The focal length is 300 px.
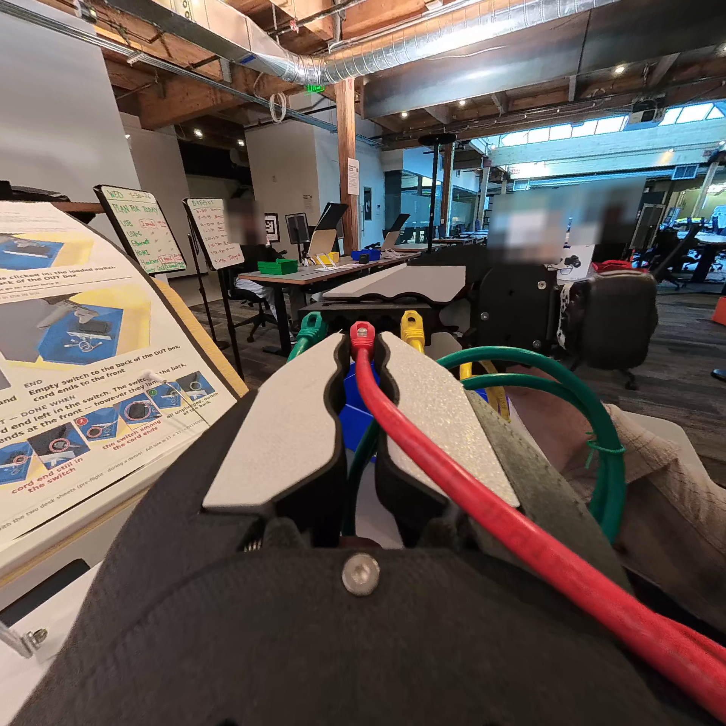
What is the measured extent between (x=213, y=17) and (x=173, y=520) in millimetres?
4181

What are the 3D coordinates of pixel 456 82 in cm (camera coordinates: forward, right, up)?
(350.3, 108.1, 322.1)

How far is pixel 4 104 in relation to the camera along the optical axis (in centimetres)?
280.7

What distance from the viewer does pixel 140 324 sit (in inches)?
13.06

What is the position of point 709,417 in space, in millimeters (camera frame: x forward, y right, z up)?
(1810, 2057, -322)

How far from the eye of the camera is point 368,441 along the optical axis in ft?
0.421

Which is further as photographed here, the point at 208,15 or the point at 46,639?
the point at 208,15

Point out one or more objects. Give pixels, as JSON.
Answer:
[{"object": "green twist tie", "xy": [608, 451]}]

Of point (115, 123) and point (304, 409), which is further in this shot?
point (115, 123)

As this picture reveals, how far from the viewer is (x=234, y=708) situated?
37 mm

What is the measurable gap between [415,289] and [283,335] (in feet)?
8.579

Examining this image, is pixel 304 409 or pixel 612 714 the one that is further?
pixel 304 409

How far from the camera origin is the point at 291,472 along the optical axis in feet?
0.227

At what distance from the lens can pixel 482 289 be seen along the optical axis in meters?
0.209

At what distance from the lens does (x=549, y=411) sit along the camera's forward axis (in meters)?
0.262

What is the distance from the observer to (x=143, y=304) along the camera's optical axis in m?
0.345

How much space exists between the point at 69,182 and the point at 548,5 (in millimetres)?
4832

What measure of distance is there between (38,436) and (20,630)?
0.231m
